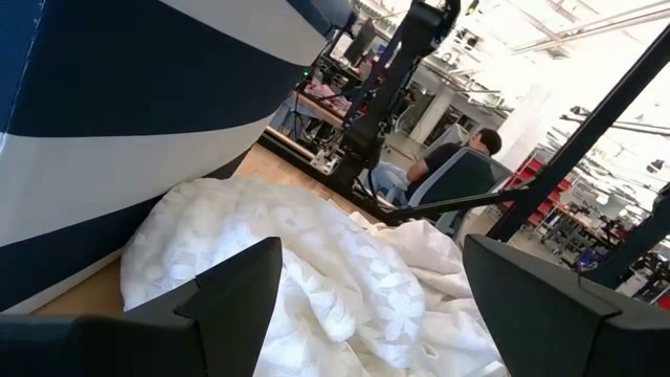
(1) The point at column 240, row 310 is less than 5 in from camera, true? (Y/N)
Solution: Y
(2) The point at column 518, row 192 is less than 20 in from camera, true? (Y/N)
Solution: N
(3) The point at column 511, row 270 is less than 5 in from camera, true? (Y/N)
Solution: Y
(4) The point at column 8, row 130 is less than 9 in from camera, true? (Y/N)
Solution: Y
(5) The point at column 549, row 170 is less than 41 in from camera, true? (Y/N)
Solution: Y
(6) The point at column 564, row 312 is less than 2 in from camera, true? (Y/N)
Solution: N
